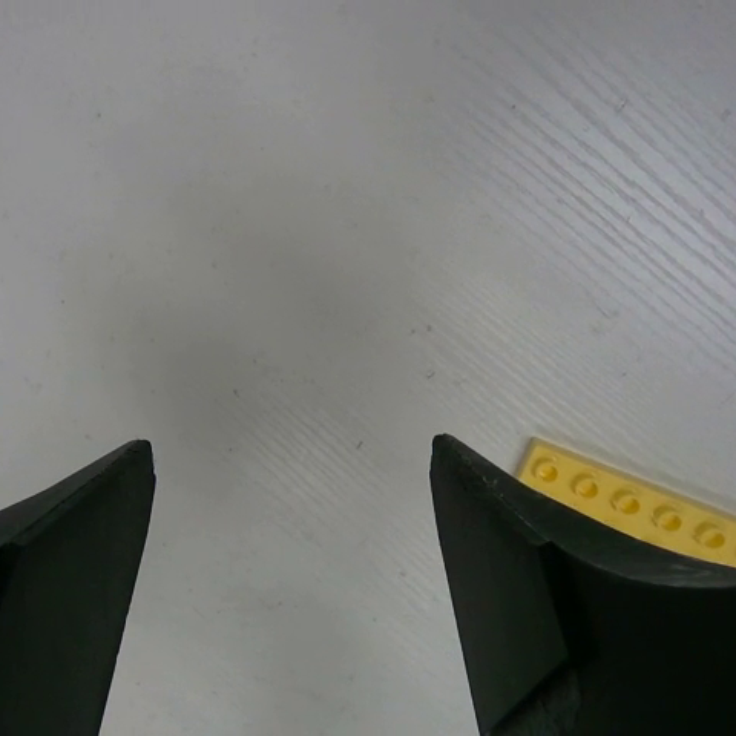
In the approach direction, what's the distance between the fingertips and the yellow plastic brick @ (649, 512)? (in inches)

In the gripper's forward direction, the gap from the tips to the yellow plastic brick @ (649, 512) measures 1.0 inches.

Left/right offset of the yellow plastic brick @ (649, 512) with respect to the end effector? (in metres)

Taken left-right from the claw, the yellow plastic brick @ (649, 512) is located 0.134 metres to the right.

